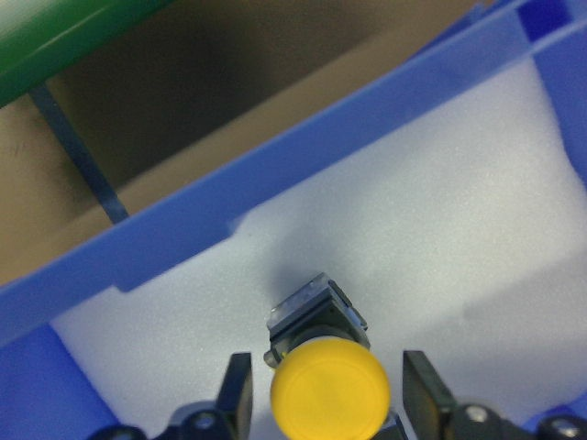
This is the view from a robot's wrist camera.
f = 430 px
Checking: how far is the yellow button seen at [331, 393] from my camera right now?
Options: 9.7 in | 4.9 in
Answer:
4.9 in
